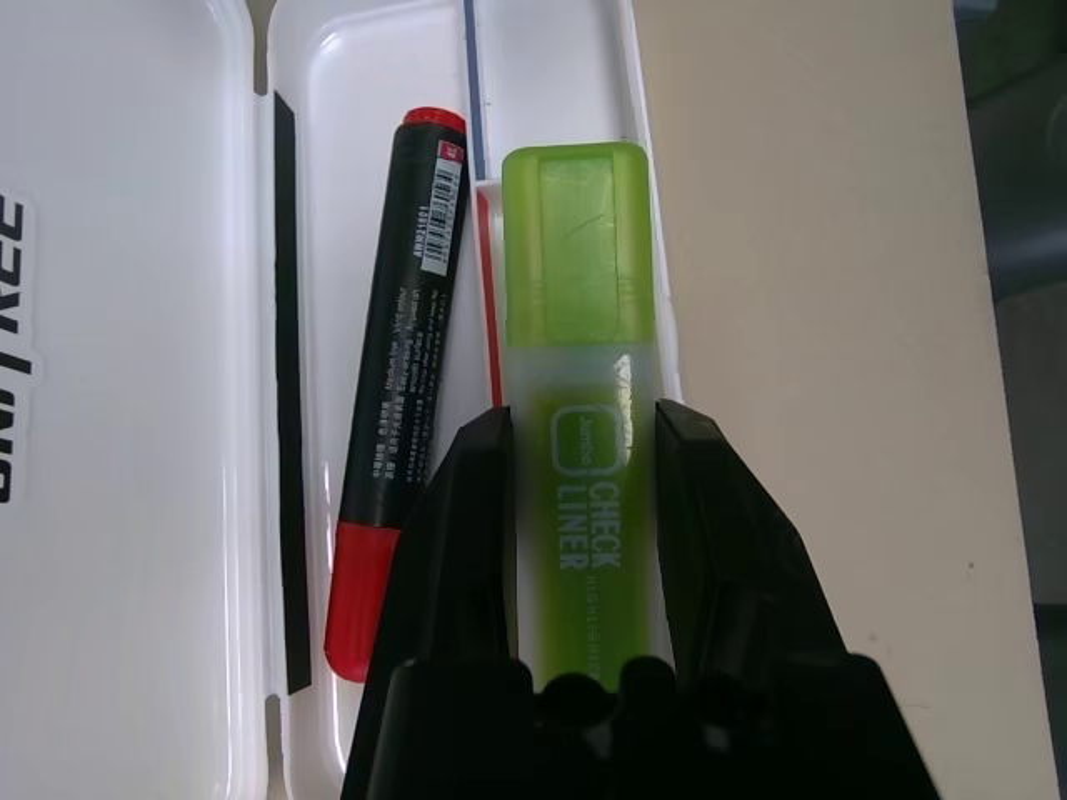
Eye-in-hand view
Q1. the red-capped marker how wide
(in centimeters)
A1. 1.7 cm

Q2. From where the camera stands, is the lime-green highlighter or the red-capped marker closer?
A2. the lime-green highlighter

Q3. I'm curious how long the red-capped marker is. (in centimeters)
A3. 12.6 cm

